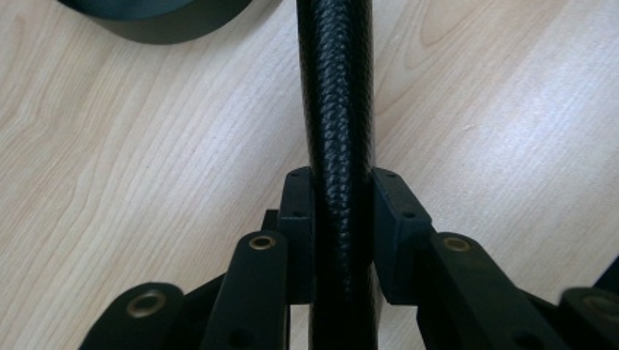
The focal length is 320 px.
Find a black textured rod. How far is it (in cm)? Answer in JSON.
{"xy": [333, 19], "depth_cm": 9.3}
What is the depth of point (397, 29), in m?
0.171
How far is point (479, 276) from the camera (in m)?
0.060
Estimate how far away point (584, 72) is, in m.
0.158
